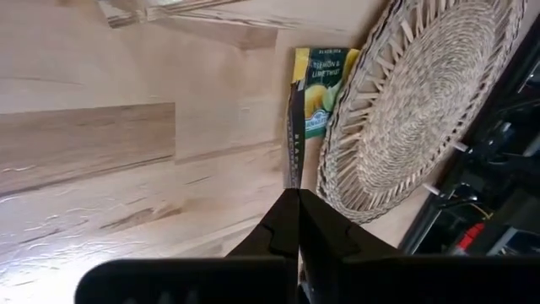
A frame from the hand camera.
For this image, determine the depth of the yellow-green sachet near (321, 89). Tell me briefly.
Estimated at 21.6 cm.
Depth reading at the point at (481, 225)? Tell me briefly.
Estimated at 52.6 cm.
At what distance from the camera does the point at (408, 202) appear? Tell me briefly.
53.5 cm, roughly.
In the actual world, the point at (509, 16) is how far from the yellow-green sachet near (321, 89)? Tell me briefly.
I get 31.5 cm.
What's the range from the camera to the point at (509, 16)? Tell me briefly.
The point at (509, 16) sits about 34.4 cm away.
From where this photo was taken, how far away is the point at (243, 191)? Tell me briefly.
About 23.1 cm.
